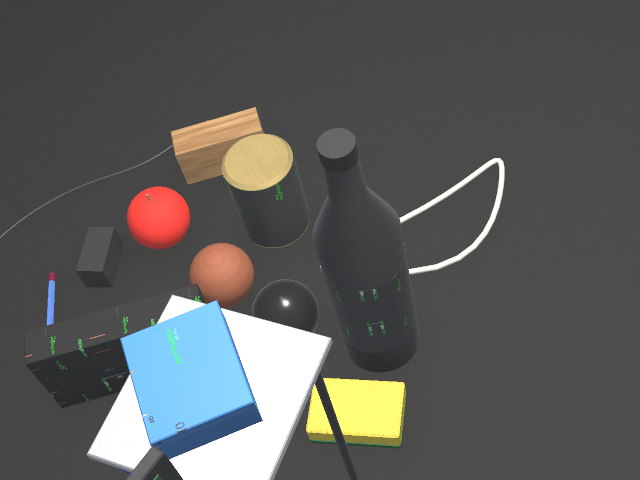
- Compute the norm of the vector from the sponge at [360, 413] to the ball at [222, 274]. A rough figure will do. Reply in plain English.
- Around 20 centimetres, point to point.
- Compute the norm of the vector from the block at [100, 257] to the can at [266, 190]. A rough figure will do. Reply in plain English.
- Around 21 centimetres, point to point.
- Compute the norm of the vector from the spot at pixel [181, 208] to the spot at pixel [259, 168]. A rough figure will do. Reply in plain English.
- Around 12 centimetres, point to point.
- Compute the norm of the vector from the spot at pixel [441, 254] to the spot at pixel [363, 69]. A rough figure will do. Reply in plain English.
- Around 29 centimetres, point to point.
